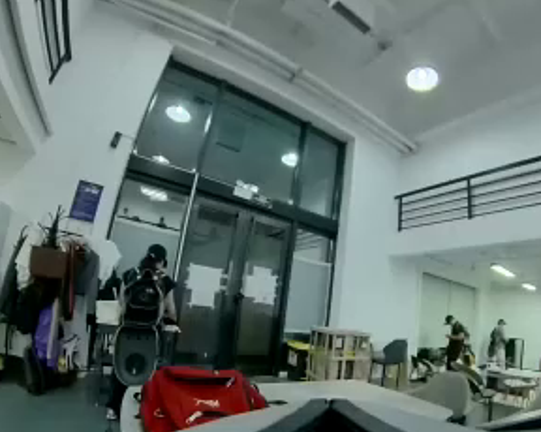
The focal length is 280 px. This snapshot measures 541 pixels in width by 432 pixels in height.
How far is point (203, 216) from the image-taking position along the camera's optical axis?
388.1 centimetres

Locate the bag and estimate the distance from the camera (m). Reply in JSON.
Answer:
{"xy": [194, 397], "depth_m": 0.664}

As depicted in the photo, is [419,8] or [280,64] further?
[280,64]

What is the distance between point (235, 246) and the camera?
13.136ft

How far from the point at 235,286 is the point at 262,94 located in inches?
118.58

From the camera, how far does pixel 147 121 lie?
3731 mm

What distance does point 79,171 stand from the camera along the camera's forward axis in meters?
2.962

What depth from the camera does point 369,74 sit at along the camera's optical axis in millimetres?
4320

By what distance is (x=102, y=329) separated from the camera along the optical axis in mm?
2238

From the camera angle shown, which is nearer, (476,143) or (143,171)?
(143,171)

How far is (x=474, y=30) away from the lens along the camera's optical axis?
2.954 meters

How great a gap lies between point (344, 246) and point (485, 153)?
2.879 metres

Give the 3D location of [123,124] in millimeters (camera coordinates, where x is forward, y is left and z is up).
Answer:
(3303, 1753, 1100)

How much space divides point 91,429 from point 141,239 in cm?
219.1

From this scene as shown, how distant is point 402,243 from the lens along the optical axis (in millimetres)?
4876

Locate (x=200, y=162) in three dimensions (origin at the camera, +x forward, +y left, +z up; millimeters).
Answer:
(3977, 967, 739)

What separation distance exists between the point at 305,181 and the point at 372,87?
2004 millimetres

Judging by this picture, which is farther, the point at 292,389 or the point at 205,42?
the point at 205,42
